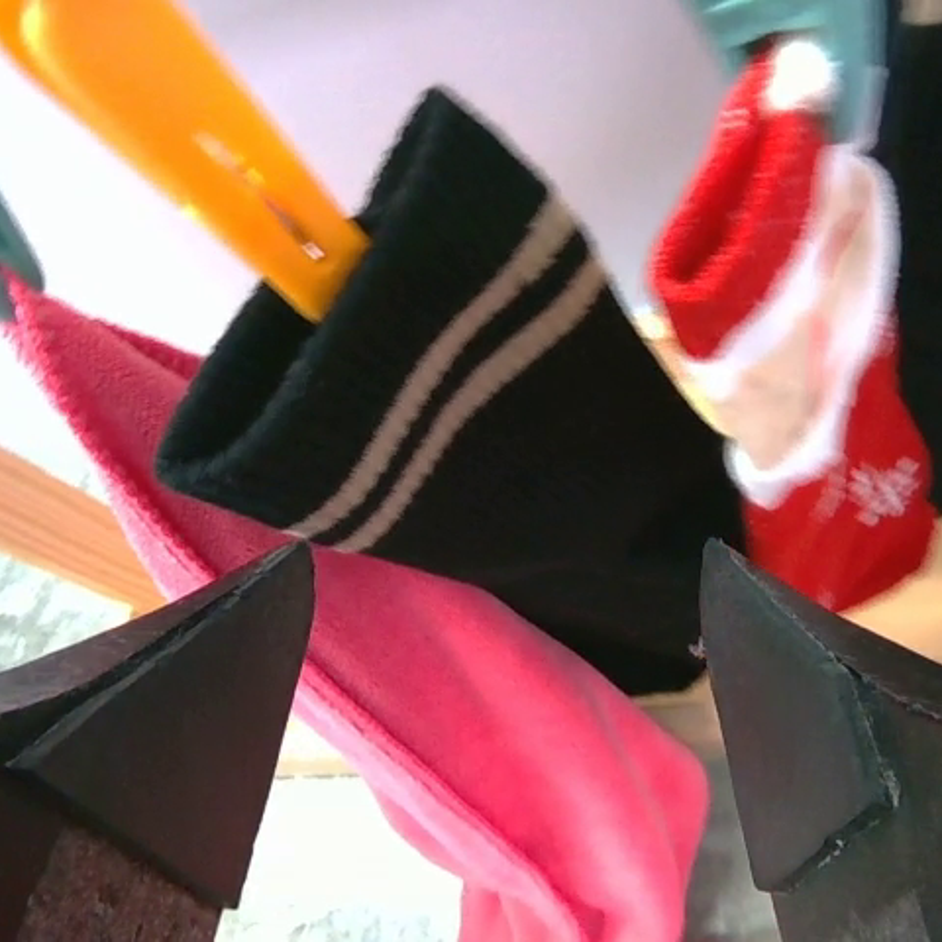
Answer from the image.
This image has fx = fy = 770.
left or right: which way does the pink towel at column 534, row 766 go to reach the orange clip at column 181, row 138? Left.
Taking the orange clip at column 181, row 138 as the starting point, is the pink towel at column 534, row 766 up or down in the frame? Down.
would the pink towel at column 534, row 766 travel farther from the camera or closer to it on its way to the orange clip at column 181, row 138? Closer.
